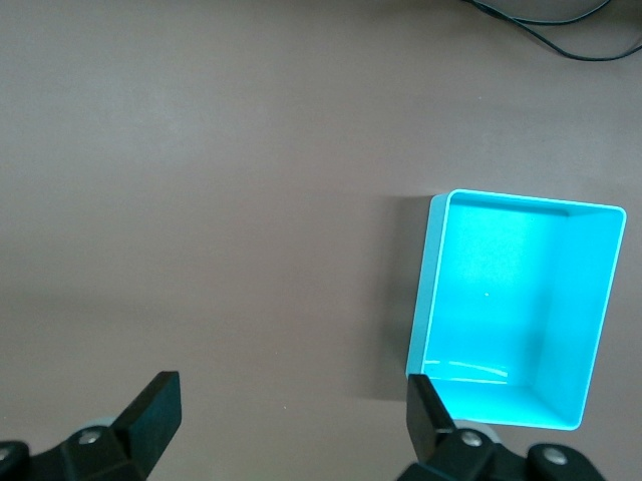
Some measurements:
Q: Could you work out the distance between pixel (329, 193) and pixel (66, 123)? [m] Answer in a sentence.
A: Pixel (329, 193) and pixel (66, 123) are 0.401m apart.
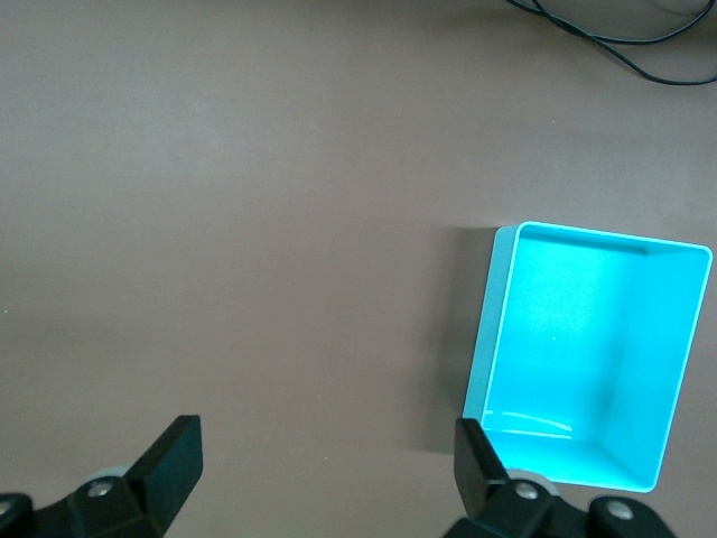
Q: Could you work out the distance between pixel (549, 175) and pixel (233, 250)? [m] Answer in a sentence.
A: Pixel (549, 175) and pixel (233, 250) are 0.446m apart.
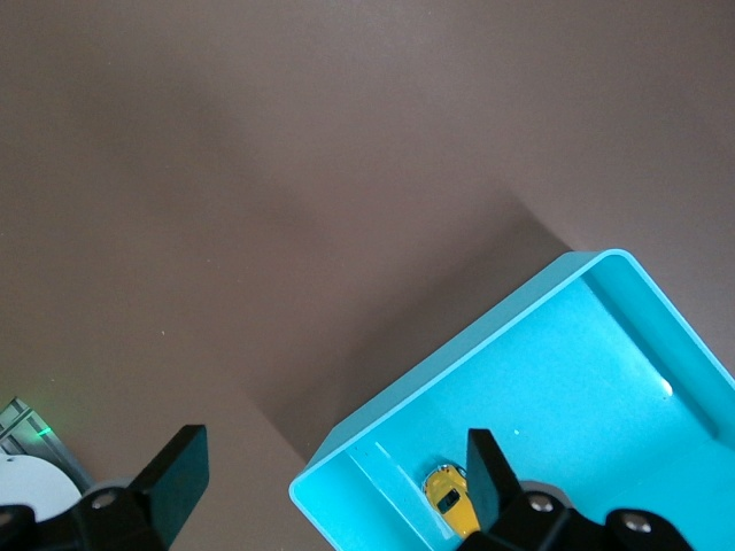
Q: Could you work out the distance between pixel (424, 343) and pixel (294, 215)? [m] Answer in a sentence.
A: Pixel (424, 343) and pixel (294, 215) are 0.176m apart.
